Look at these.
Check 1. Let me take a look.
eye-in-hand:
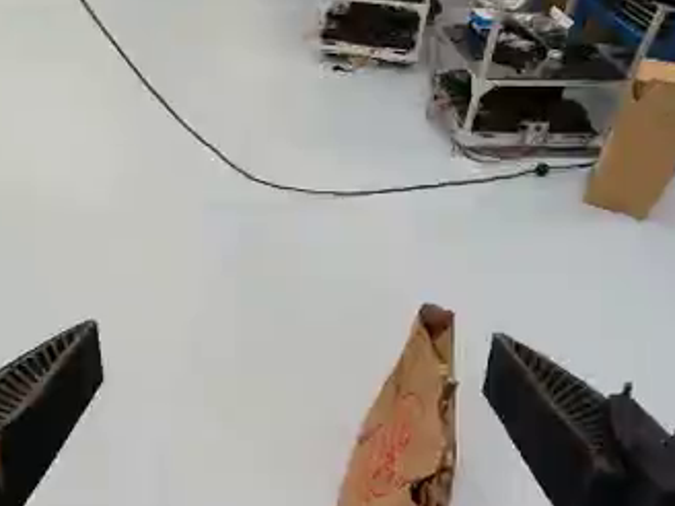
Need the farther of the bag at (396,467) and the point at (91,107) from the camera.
the point at (91,107)

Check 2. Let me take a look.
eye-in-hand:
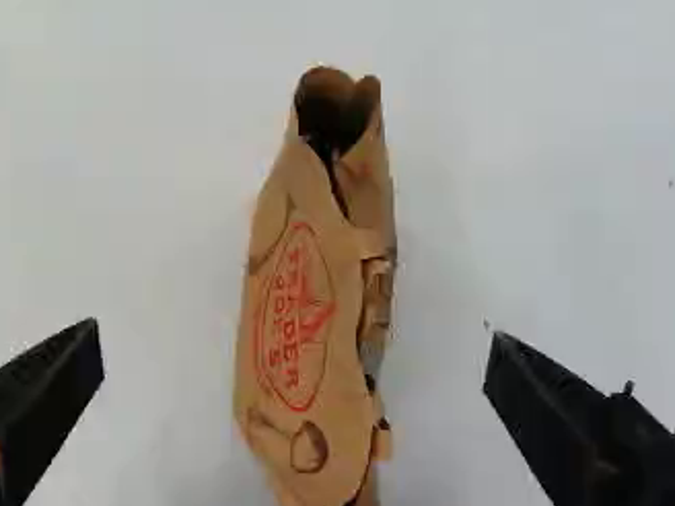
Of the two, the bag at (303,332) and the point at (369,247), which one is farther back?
the bag at (303,332)

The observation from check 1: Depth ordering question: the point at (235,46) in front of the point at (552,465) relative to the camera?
no

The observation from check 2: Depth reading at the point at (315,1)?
0.68 metres

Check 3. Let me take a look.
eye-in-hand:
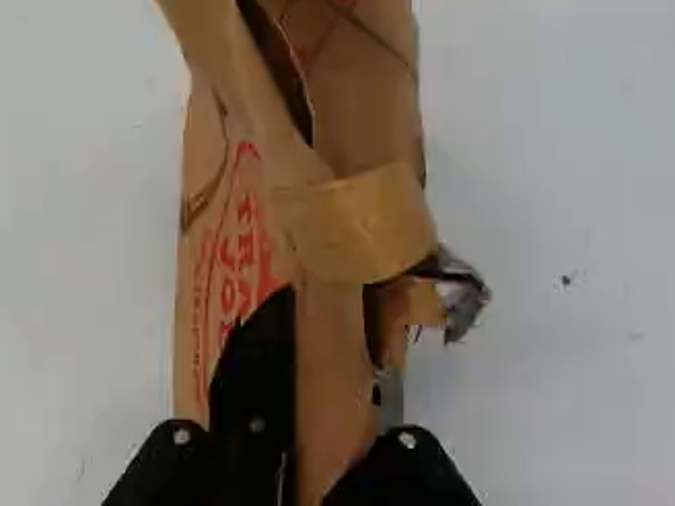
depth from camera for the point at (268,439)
0.13 metres

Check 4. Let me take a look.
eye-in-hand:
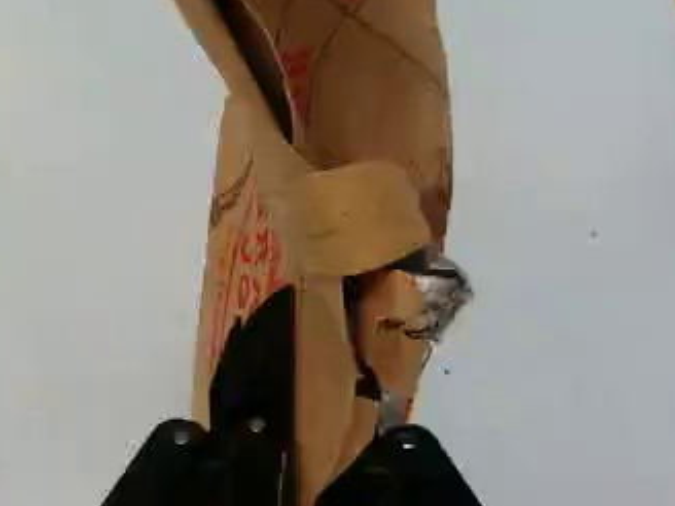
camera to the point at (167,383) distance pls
0.71 metres

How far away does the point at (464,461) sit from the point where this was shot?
0.74 metres

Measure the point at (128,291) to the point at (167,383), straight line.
0.15 metres

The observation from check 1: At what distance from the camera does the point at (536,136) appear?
1.88 metres

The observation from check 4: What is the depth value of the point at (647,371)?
0.79 metres

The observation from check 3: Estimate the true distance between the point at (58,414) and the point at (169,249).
0.18 metres

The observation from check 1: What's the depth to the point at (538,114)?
1.88 metres

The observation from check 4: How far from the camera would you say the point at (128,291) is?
0.72 metres

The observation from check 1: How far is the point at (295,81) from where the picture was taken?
2.31 metres

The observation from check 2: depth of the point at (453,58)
0.70 metres

